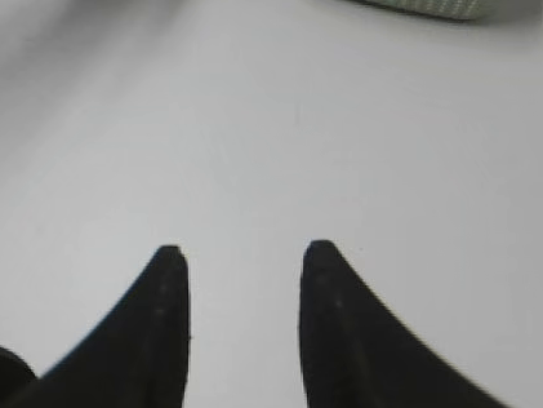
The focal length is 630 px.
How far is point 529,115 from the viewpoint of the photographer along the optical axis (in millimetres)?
447

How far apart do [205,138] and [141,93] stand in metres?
0.063

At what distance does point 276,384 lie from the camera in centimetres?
33.7

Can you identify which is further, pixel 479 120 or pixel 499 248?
pixel 479 120

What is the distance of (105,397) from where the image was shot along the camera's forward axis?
0.072 m

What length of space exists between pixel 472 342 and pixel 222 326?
0.446ft

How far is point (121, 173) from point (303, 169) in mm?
118

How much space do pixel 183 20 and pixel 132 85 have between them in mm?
80

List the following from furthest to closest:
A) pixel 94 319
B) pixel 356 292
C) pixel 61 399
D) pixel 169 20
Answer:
pixel 169 20, pixel 94 319, pixel 356 292, pixel 61 399

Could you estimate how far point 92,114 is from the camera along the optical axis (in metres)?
0.433

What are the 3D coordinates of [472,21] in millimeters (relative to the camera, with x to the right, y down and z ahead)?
(160, -146, 504)

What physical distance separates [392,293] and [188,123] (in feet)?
0.581

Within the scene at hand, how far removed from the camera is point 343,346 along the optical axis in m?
0.086

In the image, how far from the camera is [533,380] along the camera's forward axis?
344 mm

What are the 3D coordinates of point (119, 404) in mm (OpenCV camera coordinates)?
(-17, 22, 71)

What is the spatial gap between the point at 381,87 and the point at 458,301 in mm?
169

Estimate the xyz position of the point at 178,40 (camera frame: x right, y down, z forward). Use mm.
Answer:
(-71, -125, 478)

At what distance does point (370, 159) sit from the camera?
1.381 feet

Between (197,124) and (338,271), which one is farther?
(197,124)

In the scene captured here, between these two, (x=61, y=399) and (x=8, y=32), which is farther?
(x=8, y=32)

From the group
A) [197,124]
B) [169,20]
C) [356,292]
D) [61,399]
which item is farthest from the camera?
[169,20]

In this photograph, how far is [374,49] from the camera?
1.577ft

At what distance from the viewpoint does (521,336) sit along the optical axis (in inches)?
14.04
